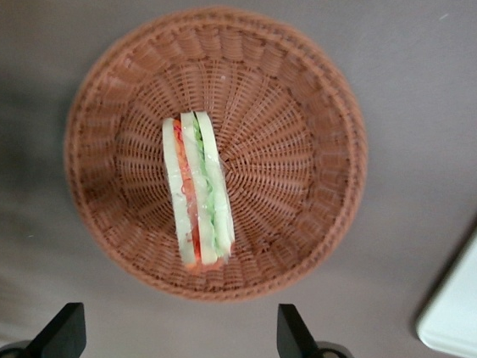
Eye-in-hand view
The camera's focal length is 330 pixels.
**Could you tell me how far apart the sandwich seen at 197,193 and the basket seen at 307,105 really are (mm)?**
approximately 143 mm

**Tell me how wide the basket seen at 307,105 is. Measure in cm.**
approximately 28.8 cm

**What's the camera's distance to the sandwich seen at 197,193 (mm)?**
approximately 284 mm

